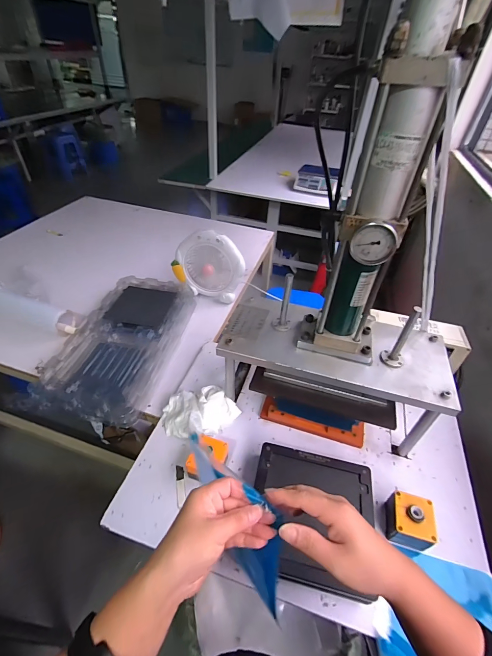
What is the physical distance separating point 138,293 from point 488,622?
3.760 feet

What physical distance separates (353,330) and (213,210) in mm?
1738

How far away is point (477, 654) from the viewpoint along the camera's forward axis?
0.273 meters

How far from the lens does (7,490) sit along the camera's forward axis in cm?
112.0

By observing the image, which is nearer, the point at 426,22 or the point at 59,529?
the point at 426,22

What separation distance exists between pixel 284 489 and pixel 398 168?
443mm

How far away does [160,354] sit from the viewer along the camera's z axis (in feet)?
2.898

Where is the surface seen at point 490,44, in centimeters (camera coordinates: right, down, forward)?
(111.0, -129.1, 140.6)

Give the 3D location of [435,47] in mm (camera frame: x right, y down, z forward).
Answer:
(252, -373, 411)

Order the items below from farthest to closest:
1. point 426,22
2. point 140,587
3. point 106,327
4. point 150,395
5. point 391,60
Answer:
point 106,327 → point 150,395 → point 426,22 → point 391,60 → point 140,587

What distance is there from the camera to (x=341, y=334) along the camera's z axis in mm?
655

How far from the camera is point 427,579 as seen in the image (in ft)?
1.015

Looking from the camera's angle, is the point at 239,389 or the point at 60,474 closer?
the point at 239,389

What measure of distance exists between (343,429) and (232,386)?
0.284 meters

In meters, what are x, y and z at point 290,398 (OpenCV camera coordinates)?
(0.109, 0.171, 0.753)

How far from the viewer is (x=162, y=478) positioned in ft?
2.191

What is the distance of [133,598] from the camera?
277mm

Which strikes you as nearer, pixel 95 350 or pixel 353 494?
pixel 353 494

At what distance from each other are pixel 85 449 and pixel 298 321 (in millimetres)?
1005

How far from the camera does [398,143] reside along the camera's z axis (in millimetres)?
409

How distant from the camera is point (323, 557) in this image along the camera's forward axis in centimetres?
29.7

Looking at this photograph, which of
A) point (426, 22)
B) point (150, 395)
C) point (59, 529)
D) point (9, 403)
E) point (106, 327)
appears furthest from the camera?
point (9, 403)

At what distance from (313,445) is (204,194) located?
1.752 m
